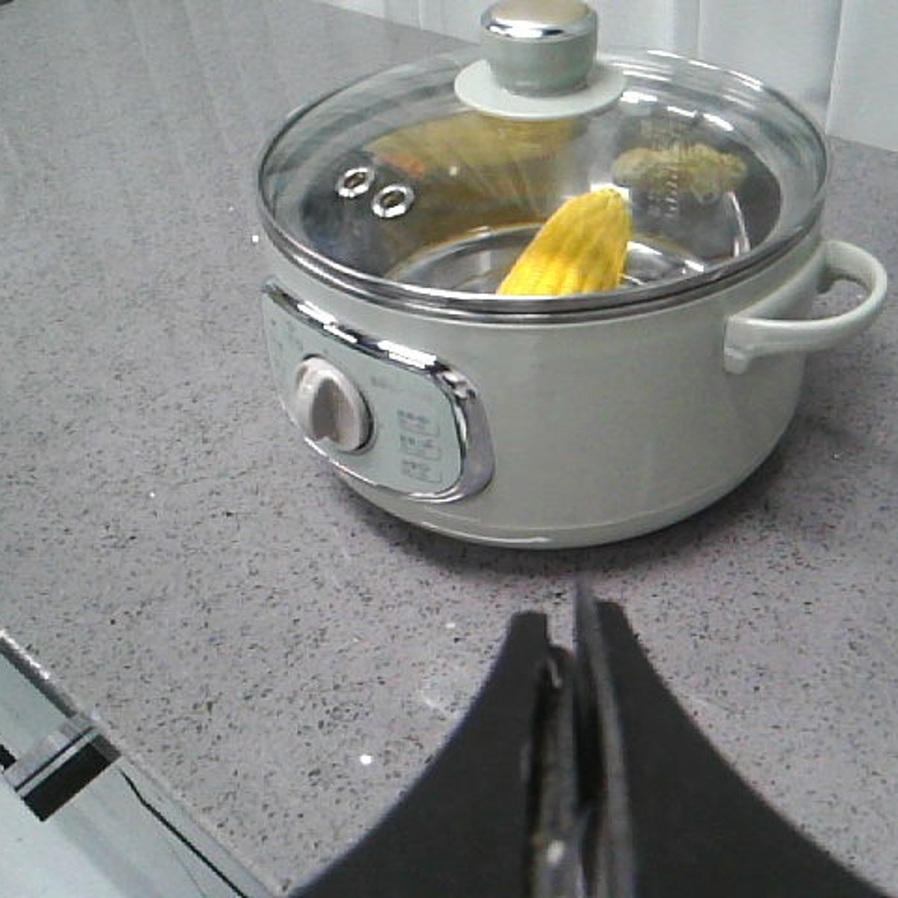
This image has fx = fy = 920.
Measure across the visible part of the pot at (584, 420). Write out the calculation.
Real span: about 24.5 cm
Opposite edges: (292, 420), (822, 138)
Span in pixels = sqrt((822 - 292)^2 + (420 - 138)^2) = 600 px
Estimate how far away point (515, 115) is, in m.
0.36
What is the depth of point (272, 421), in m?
0.48
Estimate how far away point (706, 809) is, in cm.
7.1
